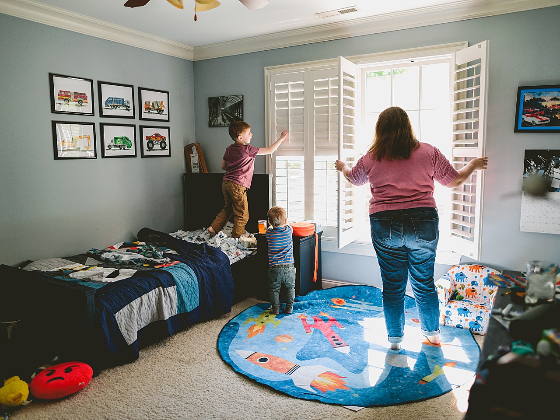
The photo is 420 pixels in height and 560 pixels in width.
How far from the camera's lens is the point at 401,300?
2697mm

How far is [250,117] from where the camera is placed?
4.43 metres

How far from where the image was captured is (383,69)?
148 inches

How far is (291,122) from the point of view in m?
4.17

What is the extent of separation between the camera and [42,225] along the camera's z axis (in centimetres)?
339

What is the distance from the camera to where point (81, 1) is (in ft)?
10.3

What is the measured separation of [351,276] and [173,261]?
1706mm

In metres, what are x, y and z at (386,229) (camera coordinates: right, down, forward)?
(0.66, 0.12, 2.56)

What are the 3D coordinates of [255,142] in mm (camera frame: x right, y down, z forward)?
(-266, -727, 4431)

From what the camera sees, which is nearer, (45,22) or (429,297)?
(429,297)

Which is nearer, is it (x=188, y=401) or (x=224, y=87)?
(x=188, y=401)

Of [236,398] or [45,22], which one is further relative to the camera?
[45,22]

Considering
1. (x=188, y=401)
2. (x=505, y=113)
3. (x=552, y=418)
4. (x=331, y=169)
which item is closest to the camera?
(x=552, y=418)

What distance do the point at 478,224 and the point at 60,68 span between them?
11.7ft

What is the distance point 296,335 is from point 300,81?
2423 millimetres

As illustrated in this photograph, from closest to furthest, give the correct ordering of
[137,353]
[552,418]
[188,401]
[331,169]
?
[552,418] → [188,401] → [137,353] → [331,169]

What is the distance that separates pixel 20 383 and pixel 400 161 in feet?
8.16

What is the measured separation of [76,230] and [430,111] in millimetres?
3294

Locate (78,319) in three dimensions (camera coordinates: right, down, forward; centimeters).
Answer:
(-121, 66, 247)

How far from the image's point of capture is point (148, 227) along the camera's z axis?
14.3ft

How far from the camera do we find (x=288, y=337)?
2993 millimetres

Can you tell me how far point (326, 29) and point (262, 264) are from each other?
2.26m

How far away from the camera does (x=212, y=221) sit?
4.51 m
